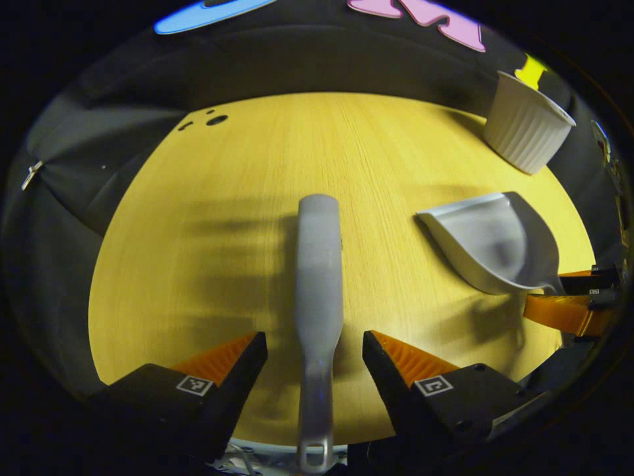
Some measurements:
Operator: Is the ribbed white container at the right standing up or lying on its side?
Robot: The ribbed white container is standing upright.
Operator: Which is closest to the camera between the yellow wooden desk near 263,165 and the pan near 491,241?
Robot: The pan.
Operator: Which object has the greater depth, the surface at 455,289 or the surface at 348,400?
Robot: The surface at 455,289.
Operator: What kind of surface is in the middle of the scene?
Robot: A light yellow wooden tabletop
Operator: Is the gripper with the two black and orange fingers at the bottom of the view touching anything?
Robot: No, its fingers are open on either side of a long grey object and don't appear to be touching it.
